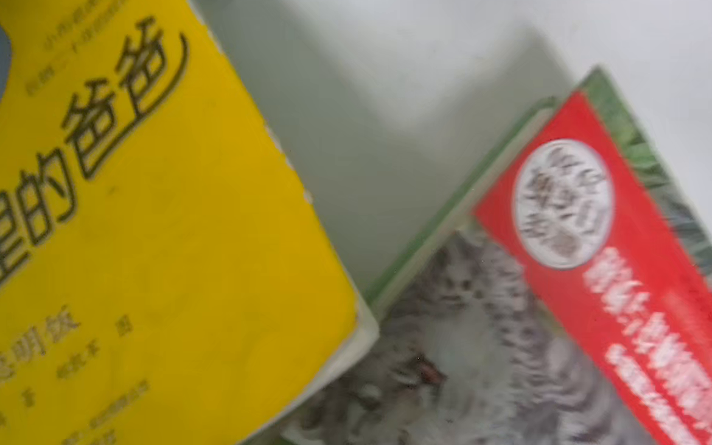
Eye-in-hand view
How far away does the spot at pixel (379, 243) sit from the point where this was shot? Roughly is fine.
14cm from the camera.
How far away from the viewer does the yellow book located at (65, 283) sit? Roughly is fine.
Roughly 9cm from the viewpoint.
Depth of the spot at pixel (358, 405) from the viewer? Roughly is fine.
Its depth is about 11cm.
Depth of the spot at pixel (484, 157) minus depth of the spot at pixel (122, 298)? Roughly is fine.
About 6cm further away.
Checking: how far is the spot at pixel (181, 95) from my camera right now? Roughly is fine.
Roughly 9cm.
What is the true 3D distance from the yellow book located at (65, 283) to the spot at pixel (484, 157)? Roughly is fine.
Somewhere around 13cm.
